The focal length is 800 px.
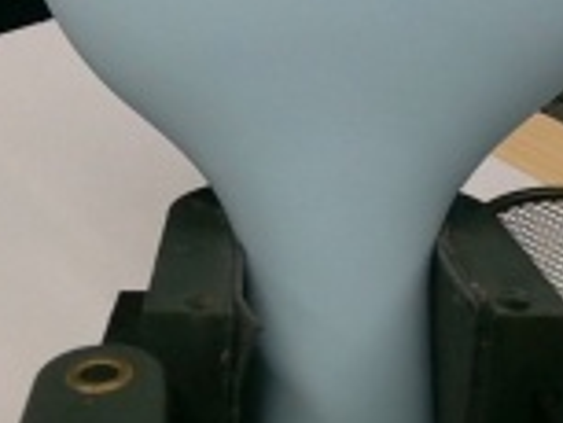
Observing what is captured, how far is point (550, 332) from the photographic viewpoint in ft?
0.248

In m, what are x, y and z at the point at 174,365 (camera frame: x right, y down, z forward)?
(-0.010, 0.015, 0.075)

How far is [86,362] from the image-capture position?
71mm

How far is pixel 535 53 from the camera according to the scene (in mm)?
97

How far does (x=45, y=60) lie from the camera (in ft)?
1.661

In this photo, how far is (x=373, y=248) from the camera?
4.02 inches

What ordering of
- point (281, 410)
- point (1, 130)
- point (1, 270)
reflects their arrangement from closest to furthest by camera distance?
point (281, 410) < point (1, 270) < point (1, 130)

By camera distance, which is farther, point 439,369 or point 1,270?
point 1,270

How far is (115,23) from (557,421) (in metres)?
0.066

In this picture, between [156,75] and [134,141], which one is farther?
[134,141]

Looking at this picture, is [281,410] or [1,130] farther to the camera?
[1,130]

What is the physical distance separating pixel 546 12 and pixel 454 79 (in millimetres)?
13

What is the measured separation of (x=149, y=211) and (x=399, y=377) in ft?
1.001

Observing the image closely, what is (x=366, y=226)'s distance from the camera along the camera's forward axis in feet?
0.333

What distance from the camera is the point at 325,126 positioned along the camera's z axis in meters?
0.098

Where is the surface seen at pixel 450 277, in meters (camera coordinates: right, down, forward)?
(0.020, 0.008, 0.094)

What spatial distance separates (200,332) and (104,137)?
15.14 inches

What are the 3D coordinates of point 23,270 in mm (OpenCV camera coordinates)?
(-117, 27, 358)

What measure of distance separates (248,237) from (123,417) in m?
0.038

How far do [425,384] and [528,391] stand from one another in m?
0.030

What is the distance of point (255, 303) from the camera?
0.096 meters

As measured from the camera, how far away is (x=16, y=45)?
0.518 metres

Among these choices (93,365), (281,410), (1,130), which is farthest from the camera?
(1,130)
